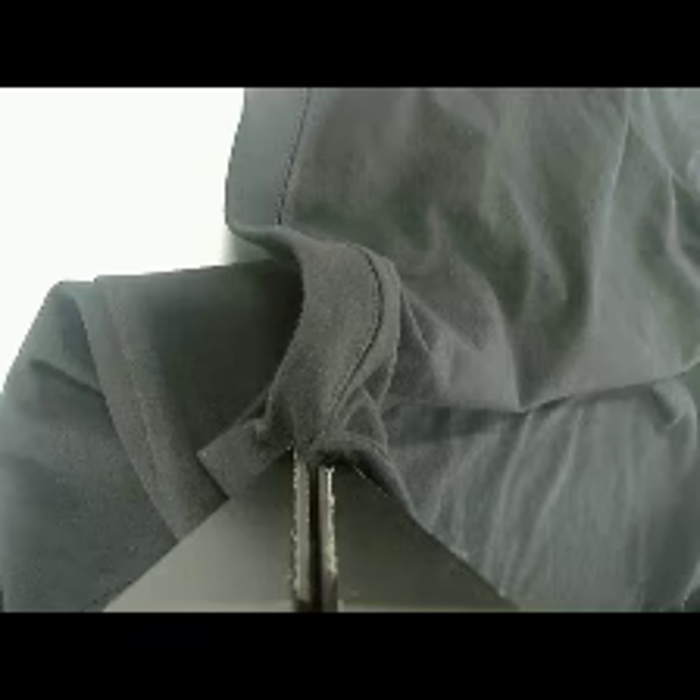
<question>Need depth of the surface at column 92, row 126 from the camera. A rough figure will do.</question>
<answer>About 8 inches</answer>
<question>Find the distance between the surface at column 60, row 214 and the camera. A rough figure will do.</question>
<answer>About 8 inches</answer>
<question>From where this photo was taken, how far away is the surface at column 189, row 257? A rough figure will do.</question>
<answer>About 10 inches</answer>
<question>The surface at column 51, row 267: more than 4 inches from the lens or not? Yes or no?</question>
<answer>Yes</answer>
